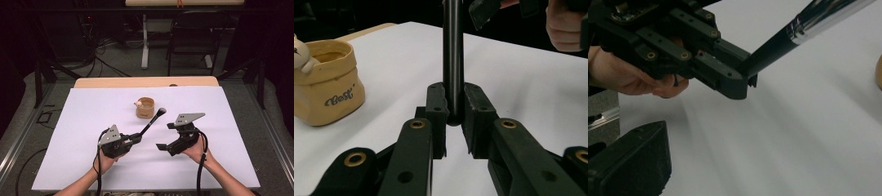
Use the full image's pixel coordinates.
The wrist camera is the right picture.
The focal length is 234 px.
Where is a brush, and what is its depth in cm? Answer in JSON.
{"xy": [815, 18], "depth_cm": 9.6}
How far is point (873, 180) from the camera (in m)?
0.20
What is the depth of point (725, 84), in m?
0.16
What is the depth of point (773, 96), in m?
0.29
